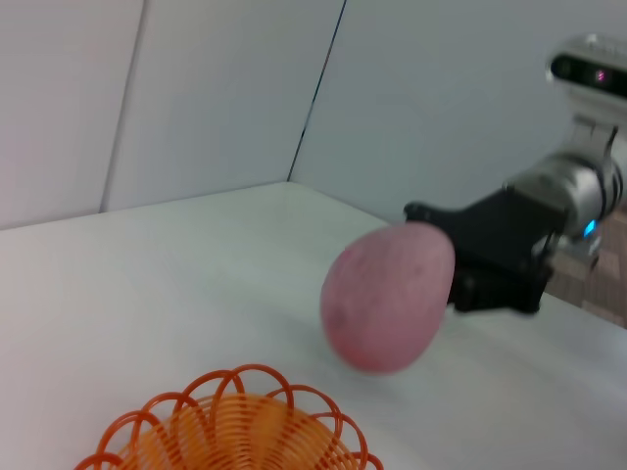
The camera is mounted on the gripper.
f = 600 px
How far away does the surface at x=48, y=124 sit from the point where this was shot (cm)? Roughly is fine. 50
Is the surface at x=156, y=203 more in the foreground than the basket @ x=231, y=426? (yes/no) no
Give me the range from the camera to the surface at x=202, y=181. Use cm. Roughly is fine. 74
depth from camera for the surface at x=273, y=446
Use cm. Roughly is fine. 33
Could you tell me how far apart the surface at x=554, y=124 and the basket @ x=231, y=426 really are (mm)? 657
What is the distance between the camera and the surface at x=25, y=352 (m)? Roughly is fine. 0.38
